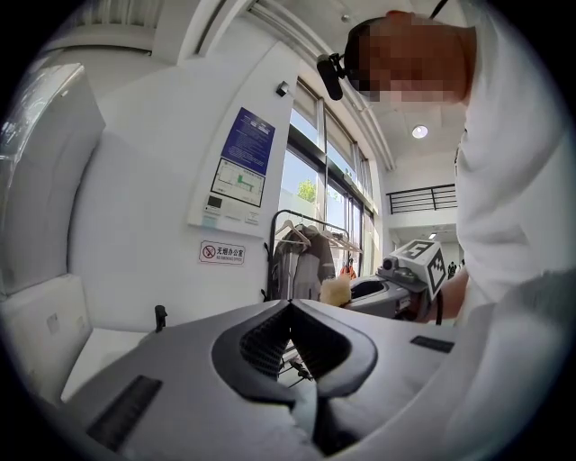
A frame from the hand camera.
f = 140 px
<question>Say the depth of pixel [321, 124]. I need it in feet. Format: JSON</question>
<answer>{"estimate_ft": 6.7}</answer>
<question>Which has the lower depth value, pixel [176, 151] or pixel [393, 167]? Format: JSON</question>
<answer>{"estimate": "pixel [176, 151]"}</answer>
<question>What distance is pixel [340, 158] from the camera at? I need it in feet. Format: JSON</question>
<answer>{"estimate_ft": 8.3}</answer>
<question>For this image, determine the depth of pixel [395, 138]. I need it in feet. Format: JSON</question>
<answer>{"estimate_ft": 10.6}</answer>
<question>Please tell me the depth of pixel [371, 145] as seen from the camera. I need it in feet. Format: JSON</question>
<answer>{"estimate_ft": 10.6}</answer>
